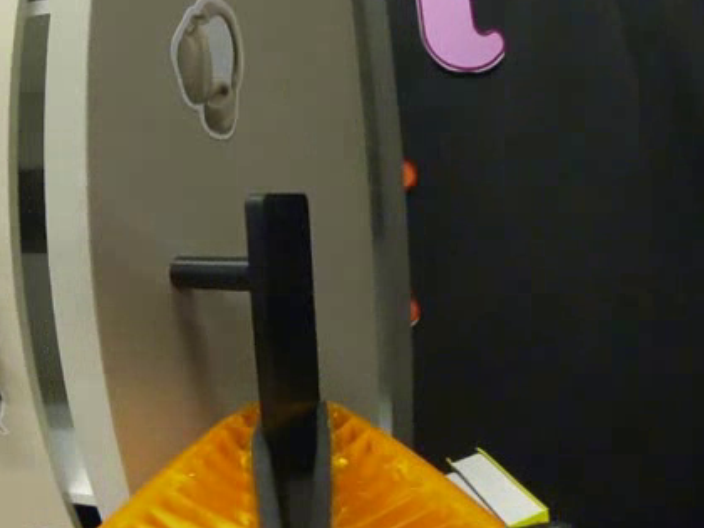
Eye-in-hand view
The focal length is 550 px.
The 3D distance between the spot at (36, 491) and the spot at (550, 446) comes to 70.8 cm.
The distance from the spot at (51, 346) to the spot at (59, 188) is 23.6 cm.
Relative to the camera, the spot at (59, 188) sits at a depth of 10.1 cm.
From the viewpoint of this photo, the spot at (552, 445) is 75.6 cm away.
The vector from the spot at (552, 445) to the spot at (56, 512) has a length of 69.5 cm.
